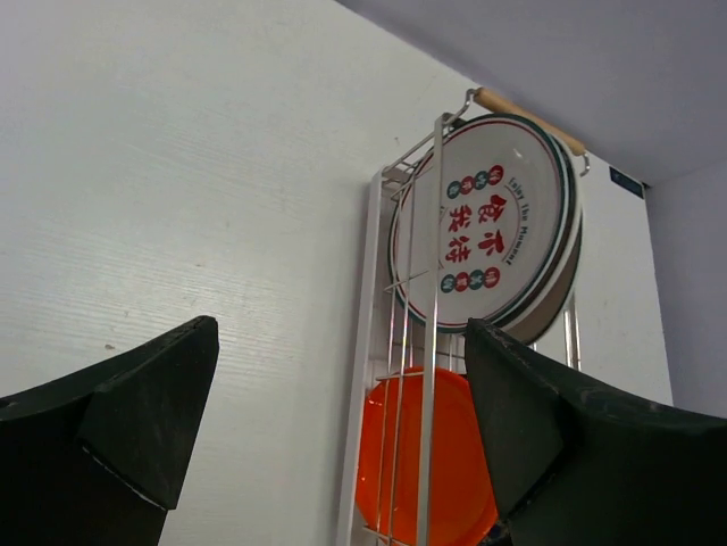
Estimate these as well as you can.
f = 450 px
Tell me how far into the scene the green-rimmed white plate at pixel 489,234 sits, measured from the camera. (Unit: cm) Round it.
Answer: 39 cm
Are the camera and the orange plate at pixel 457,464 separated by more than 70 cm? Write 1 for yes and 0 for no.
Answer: 0
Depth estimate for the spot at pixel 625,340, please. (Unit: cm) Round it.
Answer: 72 cm
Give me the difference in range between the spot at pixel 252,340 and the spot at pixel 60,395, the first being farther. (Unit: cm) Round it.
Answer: 34 cm
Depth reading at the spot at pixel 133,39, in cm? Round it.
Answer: 44 cm
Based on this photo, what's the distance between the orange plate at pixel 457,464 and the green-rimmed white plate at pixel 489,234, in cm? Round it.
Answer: 19 cm
